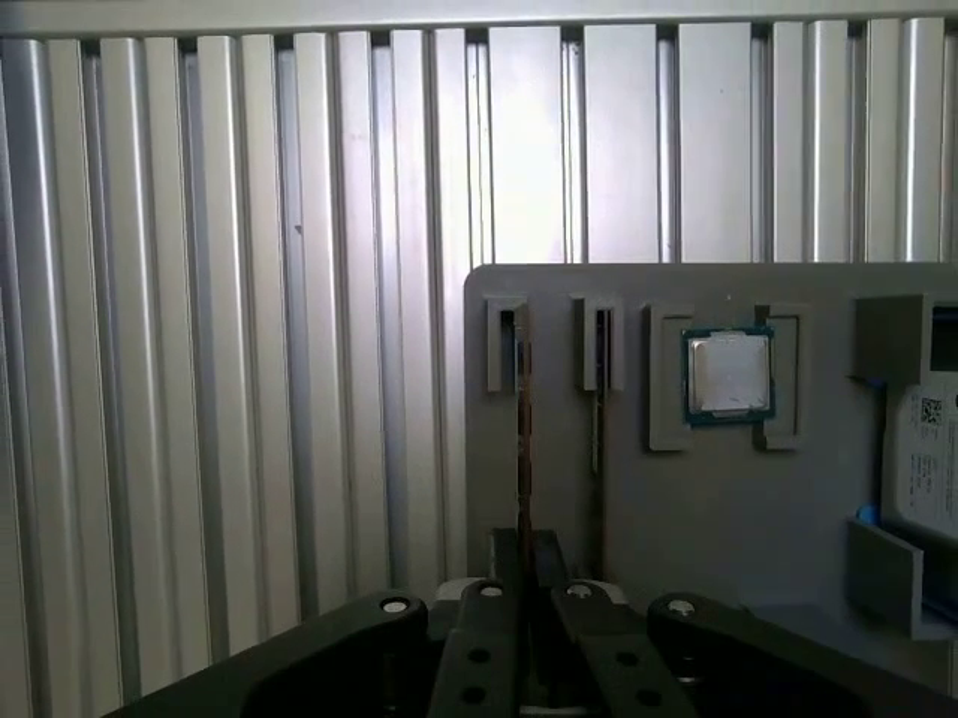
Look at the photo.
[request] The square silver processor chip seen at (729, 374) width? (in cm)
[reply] 3.3 cm
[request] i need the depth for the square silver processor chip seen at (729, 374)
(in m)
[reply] 0.231 m
